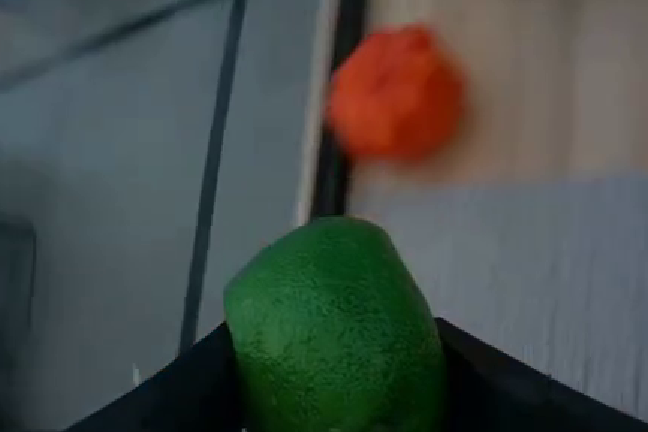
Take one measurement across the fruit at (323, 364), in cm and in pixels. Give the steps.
True span ~ 3.6 cm
Edge pixels: (242, 379), (439, 344)
Apparent span = sqrt((439 - 242)**2 + (379 - 344)**2) = 200 px
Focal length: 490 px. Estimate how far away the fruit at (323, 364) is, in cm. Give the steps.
Depth = focal length * true span / apparent span = 490 * 3.6 / 200 = 8.8 cm
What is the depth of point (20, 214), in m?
2.476
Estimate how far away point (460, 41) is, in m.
0.296
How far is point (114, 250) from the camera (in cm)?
192.7
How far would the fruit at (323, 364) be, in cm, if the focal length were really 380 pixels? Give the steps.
Depth = focal length * true span / apparent span = 380 * 3.6 / 200 = 6.8 cm
